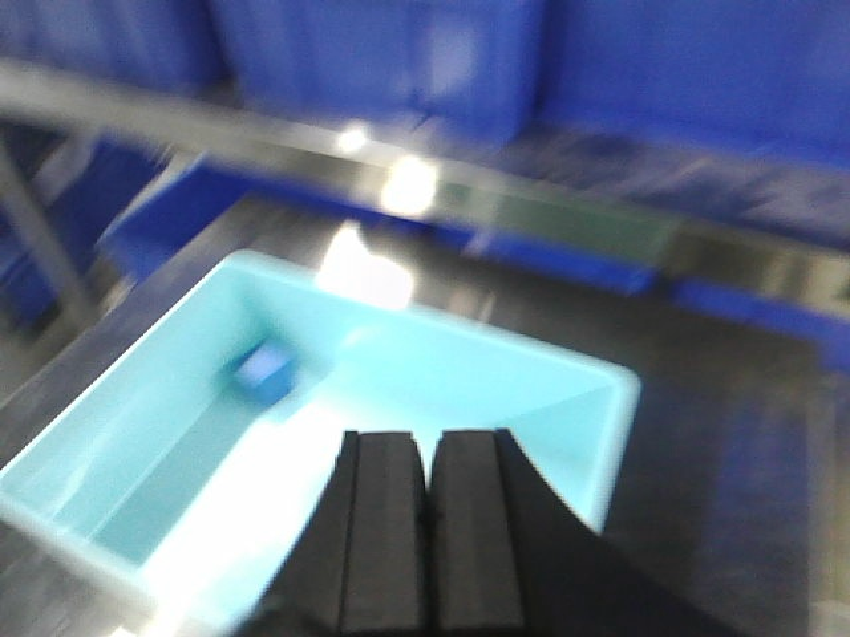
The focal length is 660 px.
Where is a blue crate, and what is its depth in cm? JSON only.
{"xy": [453, 63], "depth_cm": 60.6}
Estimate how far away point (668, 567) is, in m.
0.466
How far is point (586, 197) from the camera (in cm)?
60.6
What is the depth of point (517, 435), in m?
0.480
